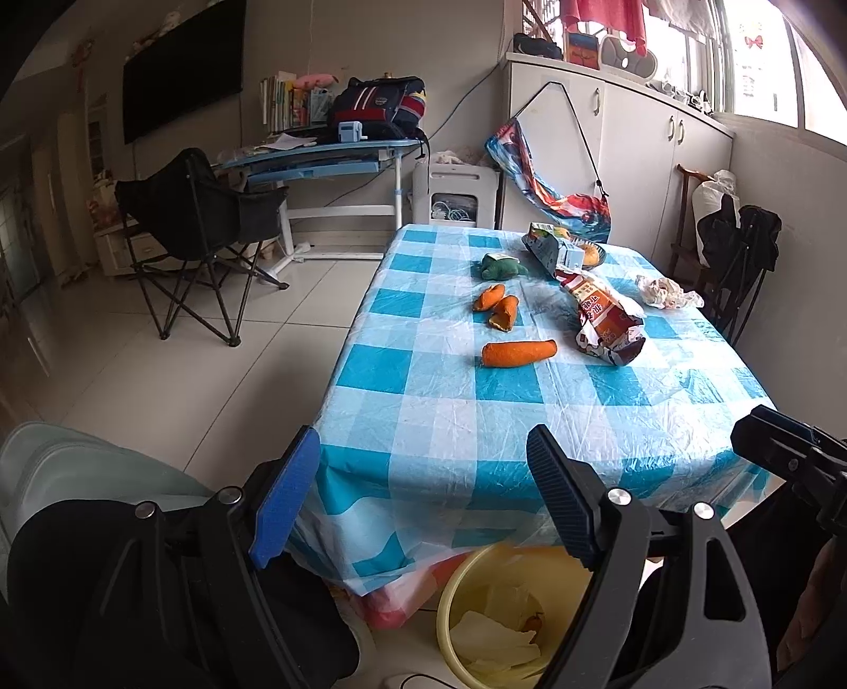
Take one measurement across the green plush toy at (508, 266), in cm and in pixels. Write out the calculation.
Real size ≈ 5.9 cm
Opposite edges: (480, 266), (524, 266)
Size in pixels = 524 - 480 = 44 px
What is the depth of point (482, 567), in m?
0.325
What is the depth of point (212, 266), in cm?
81.2
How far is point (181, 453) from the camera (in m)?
0.639
